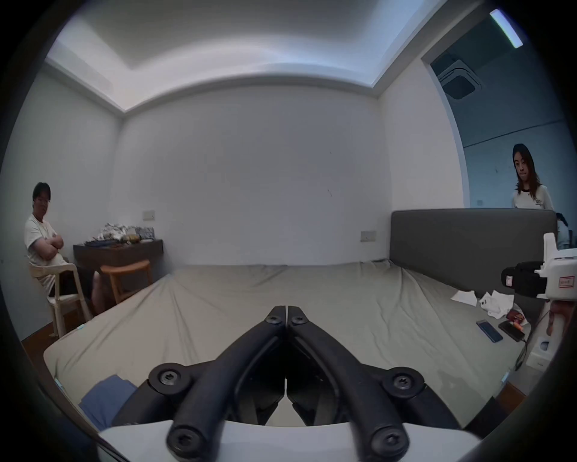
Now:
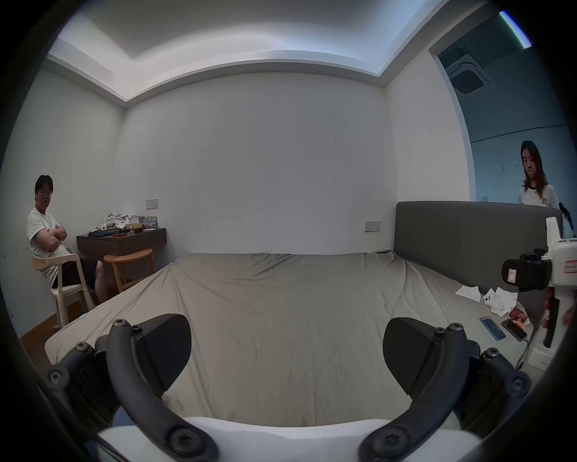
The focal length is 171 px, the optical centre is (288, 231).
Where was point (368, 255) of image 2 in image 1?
[364, 264]
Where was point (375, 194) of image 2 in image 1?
[370, 204]
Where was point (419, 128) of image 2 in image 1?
[412, 137]
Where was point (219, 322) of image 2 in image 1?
[218, 335]
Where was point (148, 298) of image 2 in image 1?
[146, 310]
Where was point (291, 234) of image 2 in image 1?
[287, 245]
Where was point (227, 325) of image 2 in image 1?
[226, 338]
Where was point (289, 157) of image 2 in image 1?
[285, 169]
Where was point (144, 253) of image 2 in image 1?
[141, 264]
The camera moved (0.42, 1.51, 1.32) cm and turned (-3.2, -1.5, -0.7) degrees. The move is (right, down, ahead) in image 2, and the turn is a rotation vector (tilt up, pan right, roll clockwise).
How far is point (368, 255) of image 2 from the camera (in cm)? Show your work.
Match in image 1: (364, 264)
Lens distortion: too large to triangulate
Depth ≈ 142.4 cm
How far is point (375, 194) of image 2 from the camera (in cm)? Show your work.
Match in image 1: (370, 204)
Lens distortion: too large to triangulate
Depth ≈ 145.9 cm
